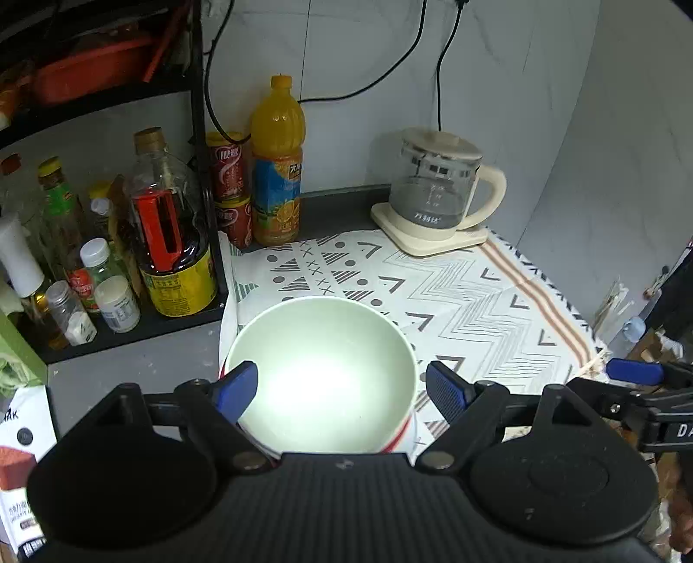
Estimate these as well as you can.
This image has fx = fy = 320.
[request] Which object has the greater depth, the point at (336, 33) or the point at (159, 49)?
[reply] The point at (336, 33).
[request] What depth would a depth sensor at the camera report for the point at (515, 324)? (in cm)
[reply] 48.6 cm.
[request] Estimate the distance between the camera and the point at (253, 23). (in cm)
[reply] 34.3 cm.
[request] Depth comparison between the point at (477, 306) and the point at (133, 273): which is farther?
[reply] The point at (477, 306).
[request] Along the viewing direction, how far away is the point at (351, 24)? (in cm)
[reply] 40.1 cm.
